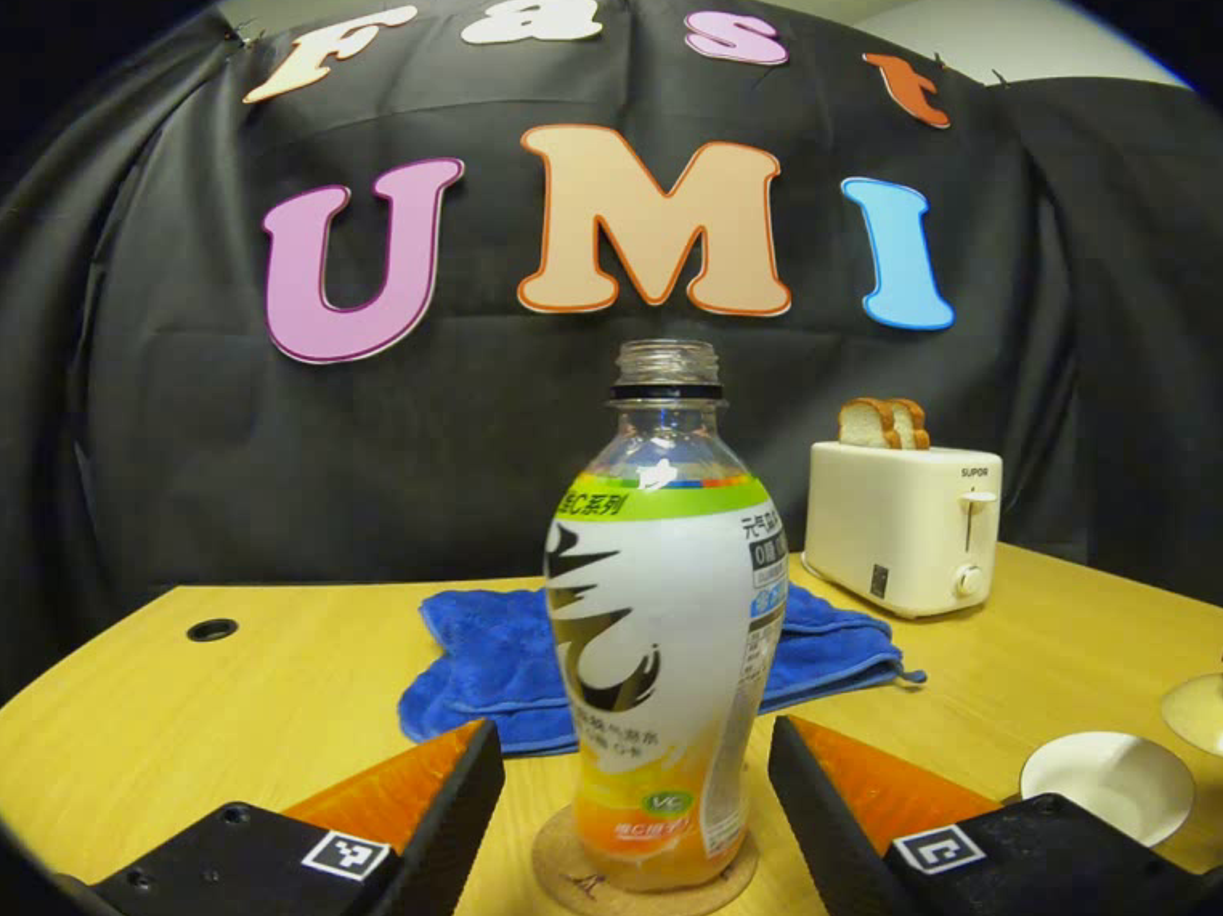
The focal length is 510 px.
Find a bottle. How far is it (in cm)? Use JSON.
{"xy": [660, 632], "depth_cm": 10.0}
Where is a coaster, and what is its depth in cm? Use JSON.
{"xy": [644, 881], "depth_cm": 12.8}
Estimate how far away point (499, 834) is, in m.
0.176
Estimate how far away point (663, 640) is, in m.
0.100
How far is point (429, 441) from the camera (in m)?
0.581
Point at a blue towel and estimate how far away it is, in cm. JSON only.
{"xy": [483, 669], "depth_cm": 28.8}
